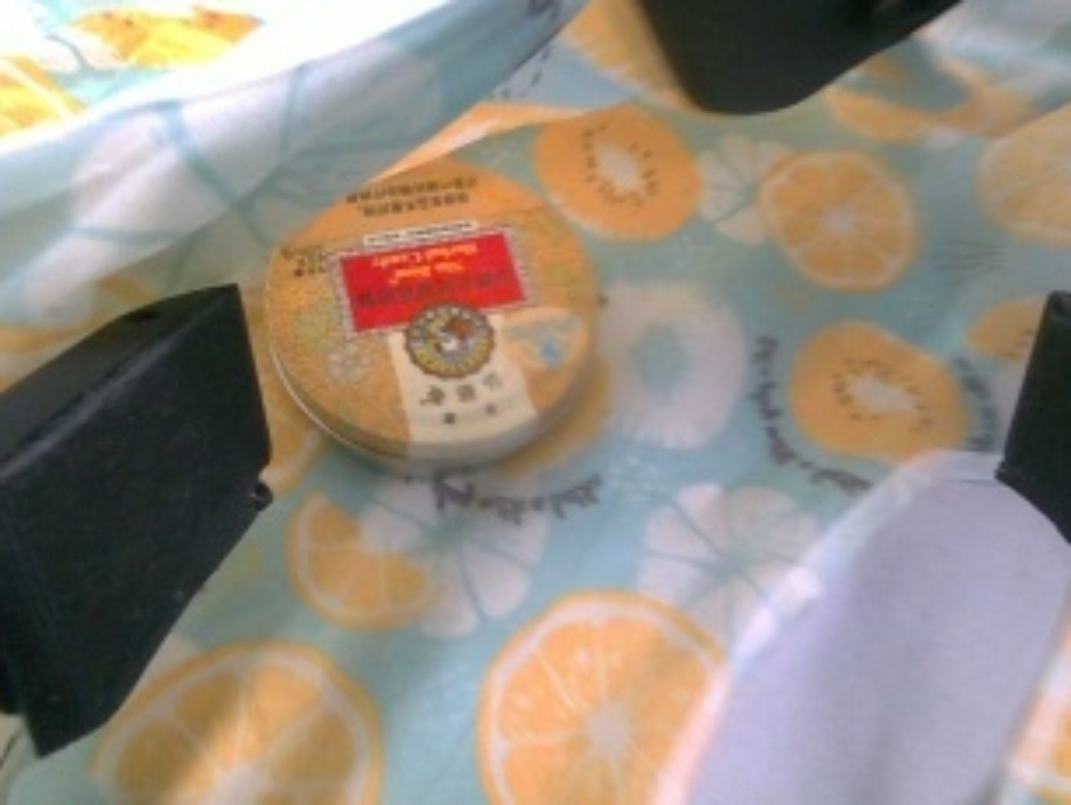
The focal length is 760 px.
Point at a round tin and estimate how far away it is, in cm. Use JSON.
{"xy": [432, 313], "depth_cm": 15.8}
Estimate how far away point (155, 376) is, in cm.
7.0
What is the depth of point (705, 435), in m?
0.182
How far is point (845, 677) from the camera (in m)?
0.166
